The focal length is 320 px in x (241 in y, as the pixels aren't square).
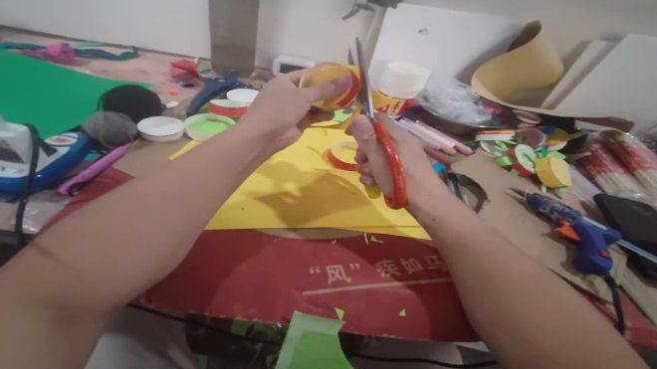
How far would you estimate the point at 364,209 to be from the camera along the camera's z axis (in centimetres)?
35.6

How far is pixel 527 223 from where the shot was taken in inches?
15.50

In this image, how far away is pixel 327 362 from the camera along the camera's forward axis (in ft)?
0.86

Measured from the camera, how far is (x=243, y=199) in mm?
333

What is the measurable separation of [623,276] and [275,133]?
41.8 centimetres

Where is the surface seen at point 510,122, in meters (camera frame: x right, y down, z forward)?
(0.315, -0.145, 0.565)

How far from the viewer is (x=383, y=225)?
1.128 ft

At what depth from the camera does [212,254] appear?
278mm

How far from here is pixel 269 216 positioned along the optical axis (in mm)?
322

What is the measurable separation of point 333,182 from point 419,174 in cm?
13.0

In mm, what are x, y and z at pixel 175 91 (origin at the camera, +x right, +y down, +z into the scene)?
(-261, -209, 511)

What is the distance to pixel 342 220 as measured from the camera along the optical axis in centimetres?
33.7

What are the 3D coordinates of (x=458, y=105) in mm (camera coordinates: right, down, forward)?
(202, -164, 501)

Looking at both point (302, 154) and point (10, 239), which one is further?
point (302, 154)

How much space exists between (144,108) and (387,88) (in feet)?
1.21

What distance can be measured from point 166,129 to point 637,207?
707 millimetres

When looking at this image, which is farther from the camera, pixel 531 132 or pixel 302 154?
pixel 531 132

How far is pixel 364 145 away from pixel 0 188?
35.3 centimetres

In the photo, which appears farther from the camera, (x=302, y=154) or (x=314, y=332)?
(x=302, y=154)

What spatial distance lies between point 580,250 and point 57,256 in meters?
0.48

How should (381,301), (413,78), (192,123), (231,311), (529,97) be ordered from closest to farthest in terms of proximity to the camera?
(231,311) → (381,301) → (192,123) → (413,78) → (529,97)

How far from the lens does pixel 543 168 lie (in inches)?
18.88

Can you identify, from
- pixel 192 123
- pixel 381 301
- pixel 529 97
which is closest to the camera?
pixel 381 301
